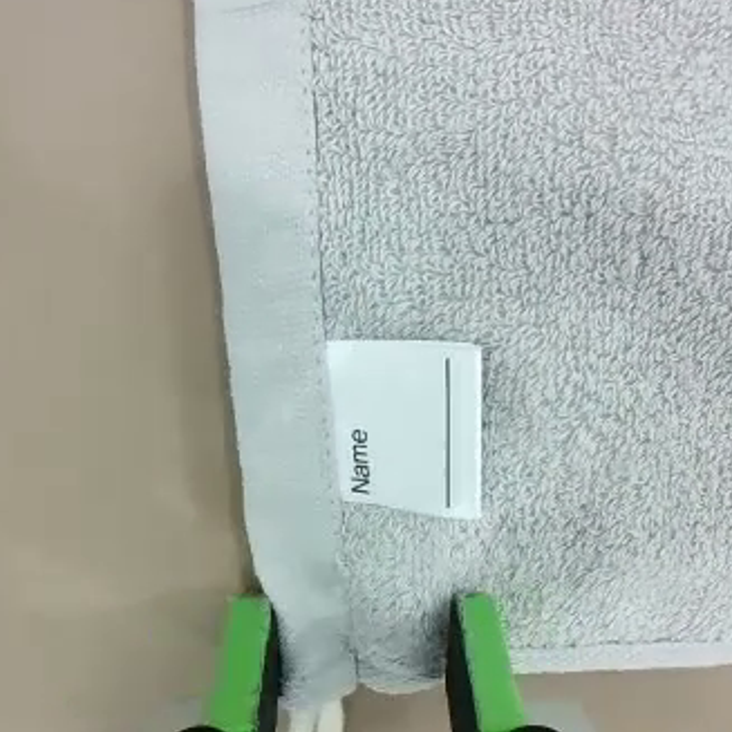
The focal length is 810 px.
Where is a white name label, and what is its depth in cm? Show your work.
Position in the image: (404, 430)
Edges: (334, 430), (480, 430)
Size in pixels = 480 − 334 = 146 px
True size ≈ 2.6 cm
Depth = focal length × true size / size in pixels = 810 × 2.6 / 146 = 14.4 cm
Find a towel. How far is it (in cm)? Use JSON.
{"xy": [354, 645], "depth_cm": 16.1}
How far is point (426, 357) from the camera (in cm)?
13.9
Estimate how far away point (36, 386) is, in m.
0.142
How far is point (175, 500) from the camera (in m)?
0.151
